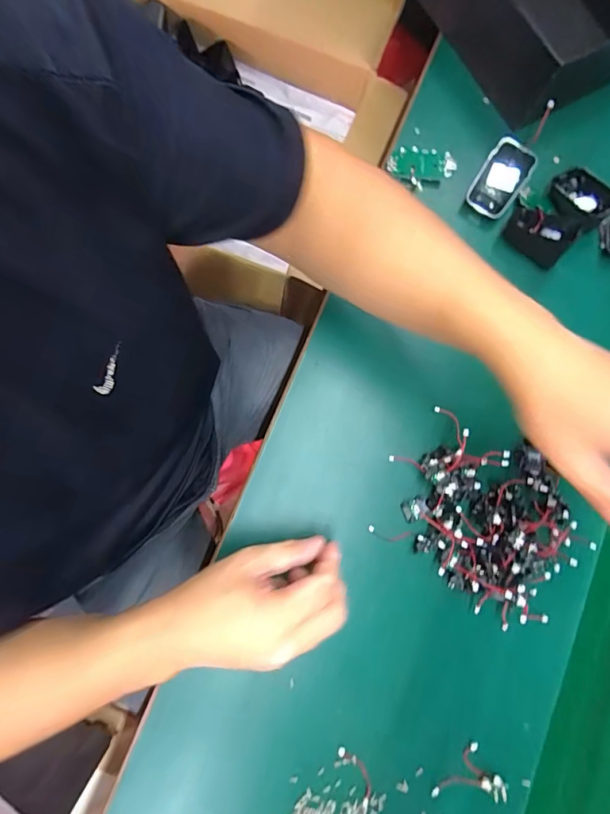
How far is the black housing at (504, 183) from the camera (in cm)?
46.6
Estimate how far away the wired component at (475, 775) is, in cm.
38.5
